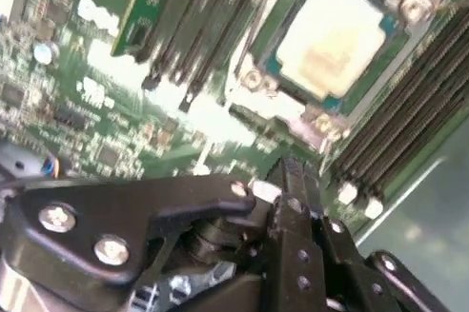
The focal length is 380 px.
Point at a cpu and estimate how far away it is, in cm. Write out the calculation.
Location: (329, 37)
Opposite edges: (295, 17), (367, 65)
Span in pixels = √((367 - 295)² + (65 - 17)²) = 87 px
True span ≈ 4.3 cm
Depth = focal length · true span / span in pixels = 380 · 4.3 / 87 = 18.8 cm
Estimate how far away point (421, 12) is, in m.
0.181
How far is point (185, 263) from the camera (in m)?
0.105
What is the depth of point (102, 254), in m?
0.068
